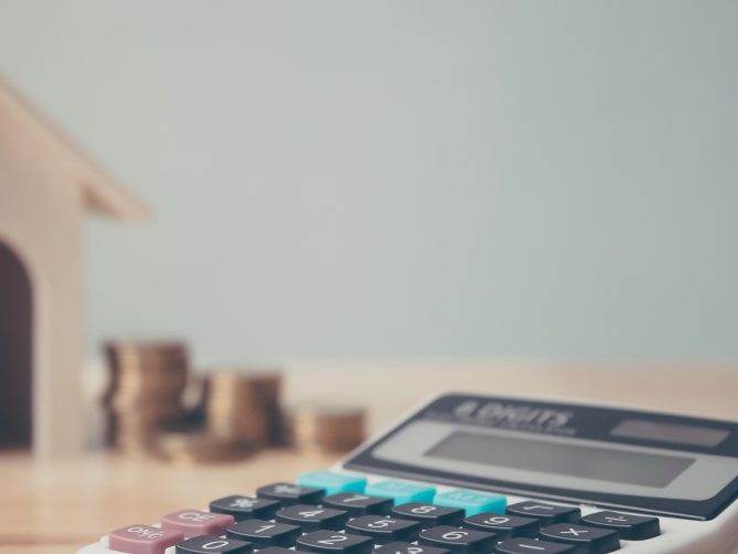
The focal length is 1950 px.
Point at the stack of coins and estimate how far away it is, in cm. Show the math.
Position in the image: (143, 391)
Opposite edges: (130, 453), (156, 339)
Size in the image = √((156 - 130)² + (453 - 339)²) = 117 px
Real size ≈ 3.6 cm
Depth = focal length · real size / size in the image = 1950 · 3.6 / 117 = 60.0 cm
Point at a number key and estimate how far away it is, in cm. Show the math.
Position in the image: (383, 527)
Opposite edges: (346, 525), (419, 530)
Size in the image = √((419 - 346)² + (530 - 525)²) = 73 px
Real size ≈ 1.3 cm
Depth = focal length · real size / size in the image = 1950 · 1.3 / 73 = 34.7 cm
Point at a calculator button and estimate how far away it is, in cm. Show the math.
Position in the image: (625, 524)
Opposite edges: (583, 517), (659, 530)
Size in the image = √((659 - 583)² + (530 - 517)²) = 77 px
Real size ≈ 1.4 cm
Depth = focal length · real size / size in the image = 1950 · 1.4 / 77 = 35.5 cm
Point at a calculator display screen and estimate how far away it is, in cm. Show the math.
Position in the image: (562, 459)
Opposite edges: (424, 453), (683, 471)
Size in the image = √((683 - 424)² + (471 - 453)²) = 260 px
Real size ≈ 5.4 cm
Depth = focal length · real size / size in the image = 1950 · 5.4 / 260 = 40.5 cm
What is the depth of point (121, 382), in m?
0.60
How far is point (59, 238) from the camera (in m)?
0.57
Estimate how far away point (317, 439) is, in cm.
57.6
